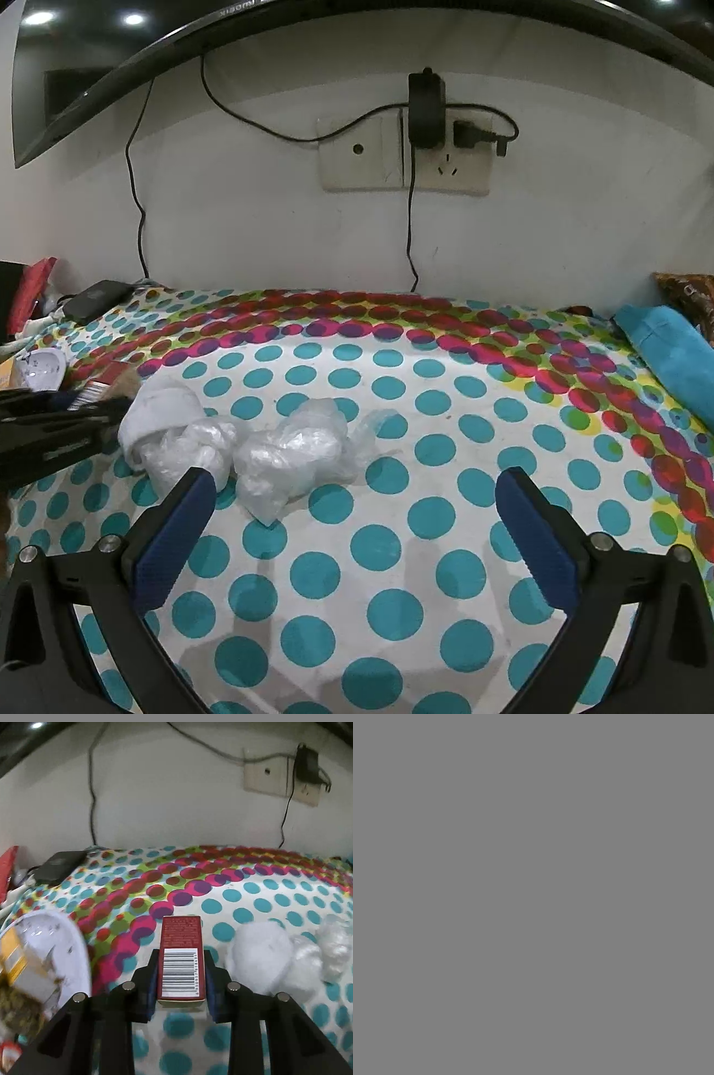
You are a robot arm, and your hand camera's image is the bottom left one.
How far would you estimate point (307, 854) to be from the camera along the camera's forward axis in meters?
0.28

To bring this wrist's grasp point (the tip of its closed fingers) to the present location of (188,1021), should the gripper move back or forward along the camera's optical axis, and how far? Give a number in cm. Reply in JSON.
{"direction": "back", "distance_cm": 2.4}

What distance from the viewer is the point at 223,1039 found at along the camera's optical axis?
89 millimetres

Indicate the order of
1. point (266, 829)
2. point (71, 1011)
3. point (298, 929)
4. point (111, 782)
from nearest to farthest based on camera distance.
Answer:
point (71, 1011) < point (298, 929) < point (111, 782) < point (266, 829)

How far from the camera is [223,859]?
27.0cm

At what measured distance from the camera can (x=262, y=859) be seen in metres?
0.26

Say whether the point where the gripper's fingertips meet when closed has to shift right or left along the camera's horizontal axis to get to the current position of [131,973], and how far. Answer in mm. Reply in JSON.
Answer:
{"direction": "left", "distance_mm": 46}

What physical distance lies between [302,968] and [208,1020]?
8.5 centimetres

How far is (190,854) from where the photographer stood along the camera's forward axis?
0.29 meters

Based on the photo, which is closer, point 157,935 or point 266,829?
point 157,935

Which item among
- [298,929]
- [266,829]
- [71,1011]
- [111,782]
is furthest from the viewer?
[266,829]

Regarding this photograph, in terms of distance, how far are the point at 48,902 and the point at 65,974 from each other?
0.513 ft

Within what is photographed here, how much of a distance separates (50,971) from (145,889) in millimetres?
169

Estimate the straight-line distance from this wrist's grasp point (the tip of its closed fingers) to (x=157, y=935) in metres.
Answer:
0.05

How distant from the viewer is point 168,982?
9.1 centimetres

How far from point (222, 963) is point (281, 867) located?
210 millimetres

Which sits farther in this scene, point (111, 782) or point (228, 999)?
point (111, 782)

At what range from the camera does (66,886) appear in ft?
0.84

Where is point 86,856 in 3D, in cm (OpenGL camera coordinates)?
(-20.1, 9.7, -32.5)

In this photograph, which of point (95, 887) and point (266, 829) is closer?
point (95, 887)

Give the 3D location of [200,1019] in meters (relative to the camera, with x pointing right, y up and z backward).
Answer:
(0.018, -0.095, -0.105)

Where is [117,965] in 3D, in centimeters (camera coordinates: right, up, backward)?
(-5.8, -6.5, -14.7)

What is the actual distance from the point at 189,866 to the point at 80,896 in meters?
0.18

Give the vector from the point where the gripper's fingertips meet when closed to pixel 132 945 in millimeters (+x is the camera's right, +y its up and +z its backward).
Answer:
(-49, -5, -35)

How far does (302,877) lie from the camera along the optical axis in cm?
22.2

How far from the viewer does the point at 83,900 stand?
226 millimetres

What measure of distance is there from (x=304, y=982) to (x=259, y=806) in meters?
0.29
